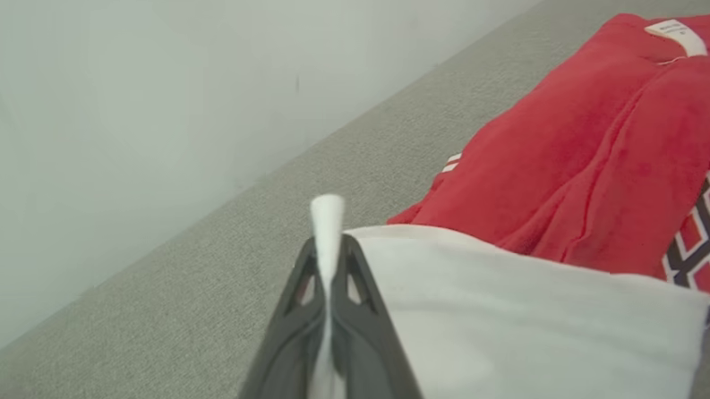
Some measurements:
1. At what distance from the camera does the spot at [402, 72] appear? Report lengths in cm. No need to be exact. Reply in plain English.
The spot at [402, 72] appears at a camera distance of 59 cm.
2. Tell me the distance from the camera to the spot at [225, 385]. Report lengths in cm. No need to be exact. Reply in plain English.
The camera sees the spot at [225, 385] at a depth of 20 cm.
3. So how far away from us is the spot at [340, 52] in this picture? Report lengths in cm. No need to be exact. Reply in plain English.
The depth of the spot at [340, 52] is 53 cm.
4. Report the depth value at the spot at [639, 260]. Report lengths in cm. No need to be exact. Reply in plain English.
The image puts the spot at [639, 260] at a depth of 16 cm.
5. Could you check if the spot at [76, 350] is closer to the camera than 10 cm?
no
